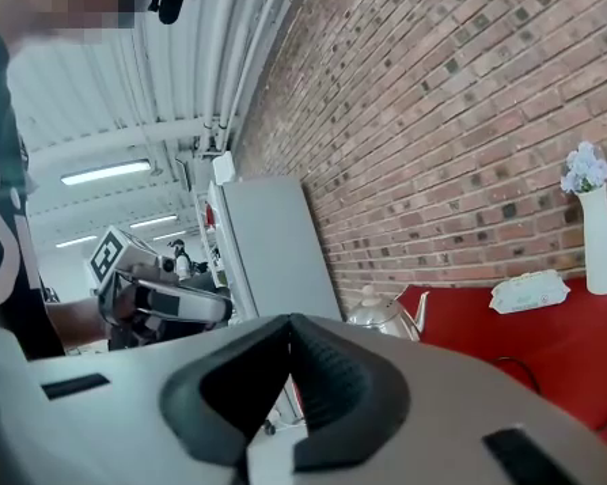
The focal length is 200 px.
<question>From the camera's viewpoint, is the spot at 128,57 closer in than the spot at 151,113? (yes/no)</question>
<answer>Yes.</answer>
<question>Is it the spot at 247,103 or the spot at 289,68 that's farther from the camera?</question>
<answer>The spot at 247,103.</answer>
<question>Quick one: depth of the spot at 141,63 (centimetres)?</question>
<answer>That's 107.4 centimetres.</answer>
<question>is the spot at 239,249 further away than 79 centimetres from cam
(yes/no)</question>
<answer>Yes.</answer>
